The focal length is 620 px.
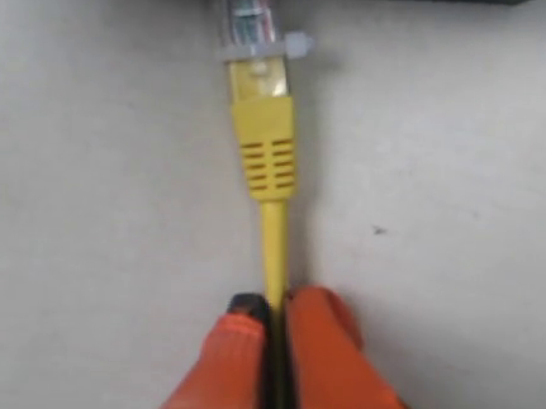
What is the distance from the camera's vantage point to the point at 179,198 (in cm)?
12.6

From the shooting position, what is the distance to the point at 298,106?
12.4 cm

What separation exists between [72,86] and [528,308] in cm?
10.3

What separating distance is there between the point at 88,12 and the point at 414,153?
7.1cm

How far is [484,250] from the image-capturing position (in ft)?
0.423

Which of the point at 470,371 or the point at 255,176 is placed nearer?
the point at 255,176

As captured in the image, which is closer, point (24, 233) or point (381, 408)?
point (381, 408)

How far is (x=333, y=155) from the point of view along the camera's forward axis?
0.126m

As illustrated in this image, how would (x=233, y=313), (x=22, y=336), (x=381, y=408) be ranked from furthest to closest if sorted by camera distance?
(x=22, y=336) > (x=233, y=313) > (x=381, y=408)

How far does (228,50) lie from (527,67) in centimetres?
6.1

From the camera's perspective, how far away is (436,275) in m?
0.129

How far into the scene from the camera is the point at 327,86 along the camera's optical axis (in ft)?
0.406

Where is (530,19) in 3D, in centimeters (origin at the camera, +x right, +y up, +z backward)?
(5.1, 3.7, -12.3)

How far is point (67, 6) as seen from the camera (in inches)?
4.74

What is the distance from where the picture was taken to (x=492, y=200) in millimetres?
128

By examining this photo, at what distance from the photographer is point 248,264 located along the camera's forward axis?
5.03 inches

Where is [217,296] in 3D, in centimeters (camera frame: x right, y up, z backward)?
(-1.1, -1.9, -12.8)

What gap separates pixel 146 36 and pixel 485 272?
8.4 cm

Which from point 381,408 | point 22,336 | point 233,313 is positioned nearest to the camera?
point 381,408

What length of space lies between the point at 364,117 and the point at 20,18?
2.76 inches

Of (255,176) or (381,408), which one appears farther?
(255,176)

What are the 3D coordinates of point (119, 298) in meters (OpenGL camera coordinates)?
(-0.031, -0.019, -0.128)

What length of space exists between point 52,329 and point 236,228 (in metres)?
0.042
